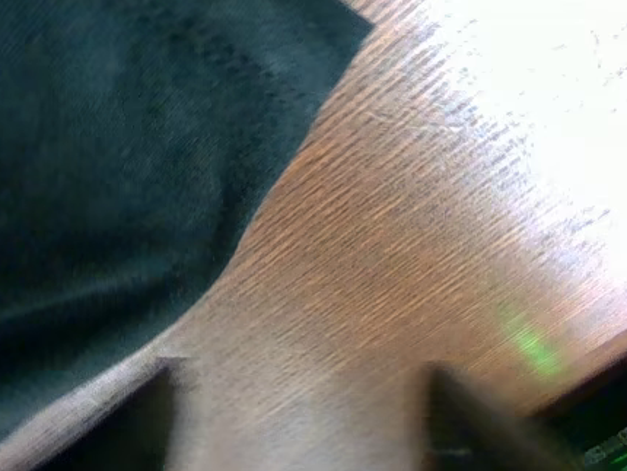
Centering the tool tip on the fabric near (86, 88) calls for a sideways translation of 40mm left.
The along-axis distance from the fingertips to the fabric near (86, 88) works out to 17mm.
